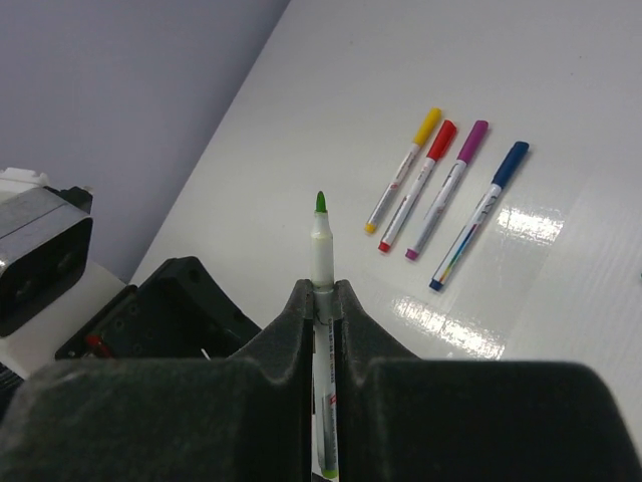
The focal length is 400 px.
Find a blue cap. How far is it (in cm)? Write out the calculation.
Position in the image: (518, 151)
Endpoints: (497, 184), (524, 143)
Apparent span = √((524 - 497)² + (184 - 143)²) = 49 px
Real span ≈ 4.0 cm
Distance from the camera = focal length × real span / apparent span = 400 × 4.0 / 49 = 32.7 cm
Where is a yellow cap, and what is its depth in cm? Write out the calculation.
Position in the image: (431, 121)
Endpoints: (416, 144), (438, 109)
Apparent span = √((438 - 416)² + (144 - 109)²) = 41 px
Real span ≈ 4.1 cm
Distance from the camera = focal length × real span / apparent span = 400 × 4.1 / 41 = 40.0 cm
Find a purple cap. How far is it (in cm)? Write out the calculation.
Position in the image: (479, 128)
Endpoints: (463, 159), (484, 121)
Apparent span = √((484 - 463)² + (159 - 121)²) = 43 px
Real span ≈ 4.0 cm
Distance from the camera = focal length × real span / apparent span = 400 × 4.0 / 43 = 37.2 cm
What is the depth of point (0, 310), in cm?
12.7
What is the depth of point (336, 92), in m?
0.518
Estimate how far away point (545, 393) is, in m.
0.033
